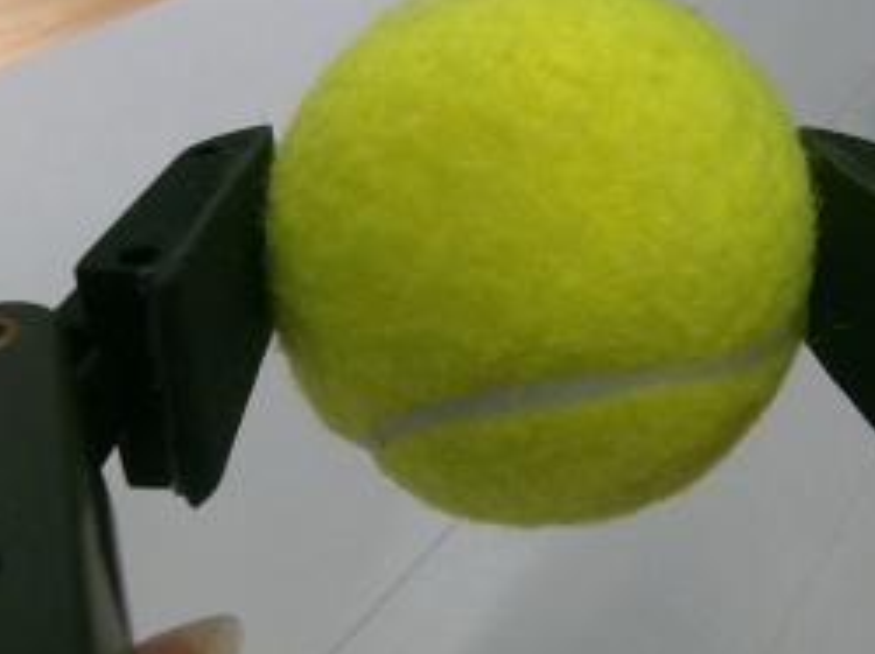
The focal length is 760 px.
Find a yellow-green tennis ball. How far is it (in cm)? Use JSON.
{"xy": [540, 218], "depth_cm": 7.7}
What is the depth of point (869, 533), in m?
0.247
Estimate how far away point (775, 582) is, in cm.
23.3
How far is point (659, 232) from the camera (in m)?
0.077
